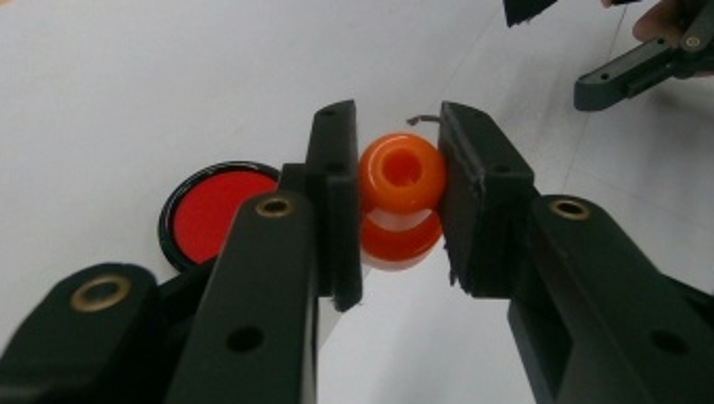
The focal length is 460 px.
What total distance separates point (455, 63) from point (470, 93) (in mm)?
30

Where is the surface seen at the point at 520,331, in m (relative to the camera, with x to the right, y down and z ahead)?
(0.030, 0.023, 0.082)

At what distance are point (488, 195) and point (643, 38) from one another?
25.5 cm

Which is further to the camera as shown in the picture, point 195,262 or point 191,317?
point 195,262

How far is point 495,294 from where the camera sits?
91 millimetres

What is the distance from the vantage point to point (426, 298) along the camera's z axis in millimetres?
213

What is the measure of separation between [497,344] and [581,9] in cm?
30.9

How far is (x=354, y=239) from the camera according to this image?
0.09 meters

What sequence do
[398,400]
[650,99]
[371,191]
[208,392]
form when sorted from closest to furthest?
1. [208,392]
2. [371,191]
3. [398,400]
4. [650,99]

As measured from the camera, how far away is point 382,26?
1.098ft

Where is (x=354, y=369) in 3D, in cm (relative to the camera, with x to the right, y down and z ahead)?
(-0.1, 7.0, 19.3)

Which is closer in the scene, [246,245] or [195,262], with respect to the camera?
[246,245]

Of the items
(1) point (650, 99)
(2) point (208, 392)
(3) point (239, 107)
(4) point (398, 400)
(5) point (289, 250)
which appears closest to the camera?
(2) point (208, 392)

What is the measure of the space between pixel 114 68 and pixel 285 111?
0.12 m

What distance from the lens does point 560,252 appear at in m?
0.07

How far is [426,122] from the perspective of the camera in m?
0.28

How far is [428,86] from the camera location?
0.30 m

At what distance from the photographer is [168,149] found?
9.94 inches

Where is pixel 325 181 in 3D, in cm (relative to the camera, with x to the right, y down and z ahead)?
(-0.6, -0.4, 8.2)

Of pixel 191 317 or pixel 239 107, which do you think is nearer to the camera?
pixel 191 317

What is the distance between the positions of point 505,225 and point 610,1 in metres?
0.23

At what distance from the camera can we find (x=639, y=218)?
0.25m

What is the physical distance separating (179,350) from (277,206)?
0.091ft
